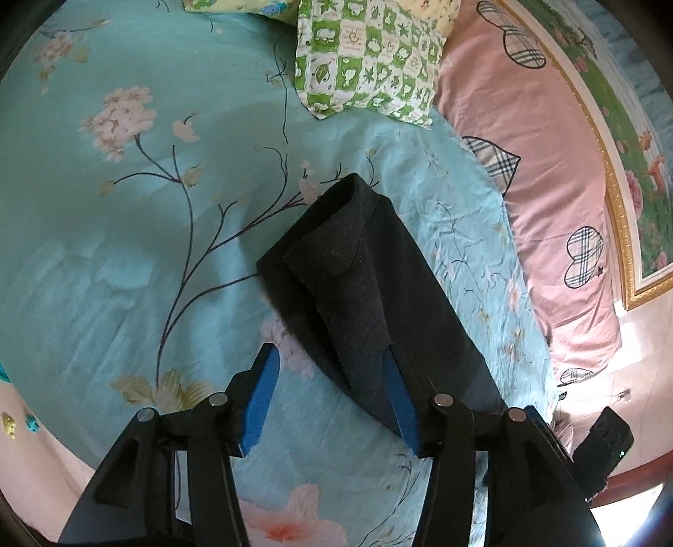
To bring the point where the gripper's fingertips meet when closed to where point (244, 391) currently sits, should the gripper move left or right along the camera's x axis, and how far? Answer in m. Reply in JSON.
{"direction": "left", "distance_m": 0.030}

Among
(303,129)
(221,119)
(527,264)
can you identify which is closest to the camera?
(221,119)

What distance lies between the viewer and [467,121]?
1.510 ft

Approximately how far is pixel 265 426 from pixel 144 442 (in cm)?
9.3

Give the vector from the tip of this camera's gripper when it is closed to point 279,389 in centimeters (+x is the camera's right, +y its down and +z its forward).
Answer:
(-3.1, 3.1, 1.5)

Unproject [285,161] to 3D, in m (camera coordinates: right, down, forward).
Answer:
(-0.039, -0.101, 0.202)

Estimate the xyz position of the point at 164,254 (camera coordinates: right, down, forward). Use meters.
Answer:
(-0.094, -0.014, 0.123)

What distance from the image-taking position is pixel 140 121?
11.9 centimetres

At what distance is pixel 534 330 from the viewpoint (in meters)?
0.60

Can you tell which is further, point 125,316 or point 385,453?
point 385,453

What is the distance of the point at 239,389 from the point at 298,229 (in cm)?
12.7

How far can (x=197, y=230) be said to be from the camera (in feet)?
0.46

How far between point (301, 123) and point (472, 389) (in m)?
0.36

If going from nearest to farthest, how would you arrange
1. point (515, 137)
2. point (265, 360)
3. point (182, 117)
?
point (265, 360), point (182, 117), point (515, 137)

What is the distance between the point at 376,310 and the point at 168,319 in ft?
0.47

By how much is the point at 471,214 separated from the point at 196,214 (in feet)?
1.63

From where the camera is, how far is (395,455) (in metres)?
0.18

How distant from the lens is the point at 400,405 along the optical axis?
0.08 m

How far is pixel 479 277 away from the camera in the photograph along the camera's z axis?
41.4 cm

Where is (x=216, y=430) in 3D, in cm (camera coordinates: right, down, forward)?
(-3.4, 4.4, 6.1)

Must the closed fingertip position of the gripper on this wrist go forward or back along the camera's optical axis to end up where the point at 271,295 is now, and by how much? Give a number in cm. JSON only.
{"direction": "forward", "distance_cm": 3.0}

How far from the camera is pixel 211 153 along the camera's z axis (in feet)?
0.52

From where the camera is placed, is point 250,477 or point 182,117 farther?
point 182,117

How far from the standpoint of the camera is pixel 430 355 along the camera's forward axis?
0.24 m

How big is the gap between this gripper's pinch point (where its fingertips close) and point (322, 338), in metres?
0.04

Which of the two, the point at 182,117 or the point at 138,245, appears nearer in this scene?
the point at 138,245

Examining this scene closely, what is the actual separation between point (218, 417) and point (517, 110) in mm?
693
